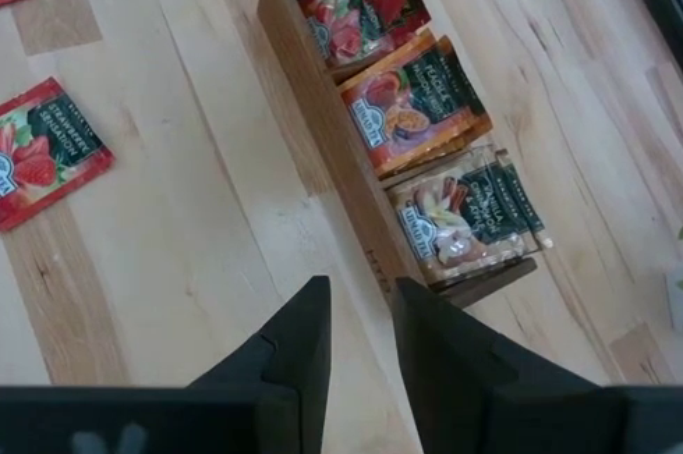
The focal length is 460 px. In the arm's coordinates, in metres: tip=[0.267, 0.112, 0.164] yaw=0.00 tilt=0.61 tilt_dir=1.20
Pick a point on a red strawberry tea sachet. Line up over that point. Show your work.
Red strawberry tea sachet: at (25, 155)
Going straight down, the gripper lands at: (263, 301)
Gap right in the picture ≈ -0.141 m
Gap up in the picture ≈ 0.082 m
Picture right, in the arm's axes = (cos(yaw), sin(yaw)) = (cos(0.00), sin(0.00)) = (1.000, 0.000)
Picture up, in the arm's axes = (-sin(yaw), cos(yaw)) = (0.000, 1.000)
Move = gap right * picture right + gap up * picture up = -0.141 * (1.000, 0.000) + 0.082 * (0.000, 1.000) = (-0.141, 0.082) m
Target = tip + move = (0.267, 0.112) + (-0.141, 0.082) = (0.126, 0.194) m
Distance to move = sqrt((-0.141)^2 + 0.082^2) = 0.163 m
Lined up before the move (within 0.02 m)? 0.163 >= 0.02, so no
